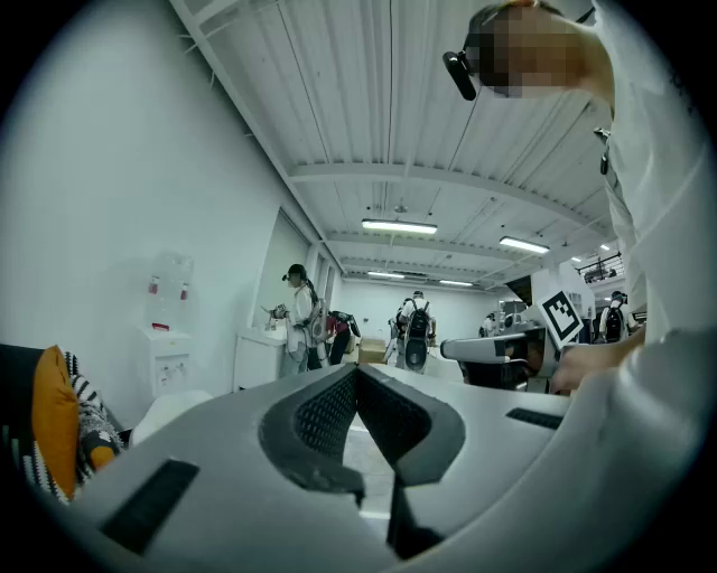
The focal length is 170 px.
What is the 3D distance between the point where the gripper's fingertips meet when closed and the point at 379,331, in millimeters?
4881

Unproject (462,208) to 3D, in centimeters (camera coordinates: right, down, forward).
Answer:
(172.0, -117.7, 233.2)

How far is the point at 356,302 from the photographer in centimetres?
489.9

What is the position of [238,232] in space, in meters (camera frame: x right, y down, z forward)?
(-1.200, -0.504, 1.485)

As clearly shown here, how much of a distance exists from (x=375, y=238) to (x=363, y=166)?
2.00m

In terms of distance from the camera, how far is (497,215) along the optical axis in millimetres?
2226

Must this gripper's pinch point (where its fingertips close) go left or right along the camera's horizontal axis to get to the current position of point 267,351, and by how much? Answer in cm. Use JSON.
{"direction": "left", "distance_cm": 90.0}

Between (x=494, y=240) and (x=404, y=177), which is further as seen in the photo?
(x=494, y=240)

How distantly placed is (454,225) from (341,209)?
2141 mm

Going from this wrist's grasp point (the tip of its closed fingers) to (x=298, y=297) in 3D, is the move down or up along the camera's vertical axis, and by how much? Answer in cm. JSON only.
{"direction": "down", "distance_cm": 11.2}

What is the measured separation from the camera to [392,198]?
244.6cm

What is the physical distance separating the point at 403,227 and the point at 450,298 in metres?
3.36

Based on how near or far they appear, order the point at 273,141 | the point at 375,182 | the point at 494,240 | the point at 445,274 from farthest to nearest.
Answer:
the point at 445,274
the point at 494,240
the point at 375,182
the point at 273,141

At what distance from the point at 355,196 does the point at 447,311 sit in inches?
164.95

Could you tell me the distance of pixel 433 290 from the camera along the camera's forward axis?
484.8 cm

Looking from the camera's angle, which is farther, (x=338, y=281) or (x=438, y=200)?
(x=338, y=281)

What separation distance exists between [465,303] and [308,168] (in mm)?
5342

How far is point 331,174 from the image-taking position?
5.992 feet

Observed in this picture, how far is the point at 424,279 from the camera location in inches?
186.41

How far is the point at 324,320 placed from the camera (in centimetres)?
176.3

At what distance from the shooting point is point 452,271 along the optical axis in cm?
451.0

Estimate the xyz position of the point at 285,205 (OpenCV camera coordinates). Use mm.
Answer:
(-1060, -1150, 2309)

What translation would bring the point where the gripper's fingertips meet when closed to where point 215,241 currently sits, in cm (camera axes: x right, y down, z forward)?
(-125.1, -41.2, 111.6)

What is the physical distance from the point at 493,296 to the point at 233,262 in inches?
260.07

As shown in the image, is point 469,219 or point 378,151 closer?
point 378,151

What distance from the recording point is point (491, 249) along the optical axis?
334.6cm

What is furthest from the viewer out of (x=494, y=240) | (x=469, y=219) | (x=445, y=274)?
(x=445, y=274)
